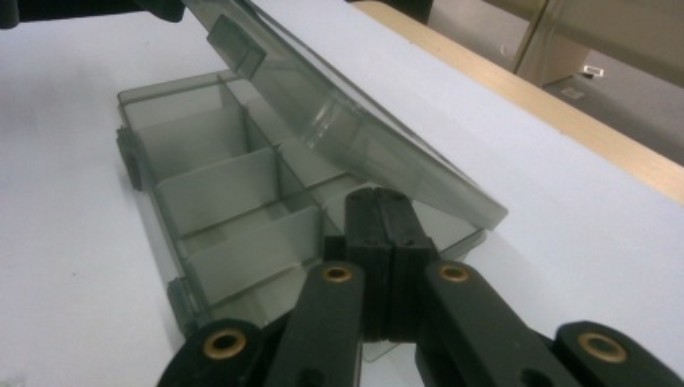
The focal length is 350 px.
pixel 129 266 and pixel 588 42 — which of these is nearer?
pixel 129 266

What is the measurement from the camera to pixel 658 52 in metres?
1.178

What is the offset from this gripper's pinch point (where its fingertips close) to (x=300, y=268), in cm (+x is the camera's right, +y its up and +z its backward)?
(-3.0, -3.3, -7.2)

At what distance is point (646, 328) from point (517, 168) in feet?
0.407

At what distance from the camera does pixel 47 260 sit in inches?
7.11

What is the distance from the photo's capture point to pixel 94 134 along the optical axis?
0.254m

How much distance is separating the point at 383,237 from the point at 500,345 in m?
0.035

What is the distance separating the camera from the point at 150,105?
23.2 centimetres

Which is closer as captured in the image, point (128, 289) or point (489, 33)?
point (128, 289)

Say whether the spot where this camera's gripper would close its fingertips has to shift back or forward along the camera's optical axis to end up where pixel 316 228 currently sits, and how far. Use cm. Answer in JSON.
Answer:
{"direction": "forward", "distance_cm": 5.7}

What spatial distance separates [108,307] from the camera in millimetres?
166

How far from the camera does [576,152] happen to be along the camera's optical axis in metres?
0.283

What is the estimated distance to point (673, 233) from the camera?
9.00 inches

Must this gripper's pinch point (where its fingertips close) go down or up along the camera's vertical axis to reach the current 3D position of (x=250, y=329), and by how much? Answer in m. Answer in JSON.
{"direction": "down", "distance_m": 0.016}

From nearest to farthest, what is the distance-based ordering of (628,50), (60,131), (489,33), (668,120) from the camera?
(60,131), (628,50), (668,120), (489,33)

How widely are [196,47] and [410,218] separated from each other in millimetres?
353

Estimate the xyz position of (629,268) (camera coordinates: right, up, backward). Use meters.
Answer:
(0.171, -0.045, -0.206)

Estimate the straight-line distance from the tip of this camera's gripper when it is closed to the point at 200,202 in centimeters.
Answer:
10.9

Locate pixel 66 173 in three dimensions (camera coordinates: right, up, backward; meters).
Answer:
(-0.177, 0.013, -0.225)

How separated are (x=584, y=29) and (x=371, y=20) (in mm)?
1326

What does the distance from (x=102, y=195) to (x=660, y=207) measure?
1.220ft

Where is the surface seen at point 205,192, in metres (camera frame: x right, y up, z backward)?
(-0.070, 0.000, -0.182)

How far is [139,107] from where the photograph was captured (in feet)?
0.748

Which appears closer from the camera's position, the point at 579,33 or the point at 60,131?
the point at 60,131

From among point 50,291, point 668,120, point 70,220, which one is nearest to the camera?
point 50,291

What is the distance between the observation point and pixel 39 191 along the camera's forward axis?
0.697ft

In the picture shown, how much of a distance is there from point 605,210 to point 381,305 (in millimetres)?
236
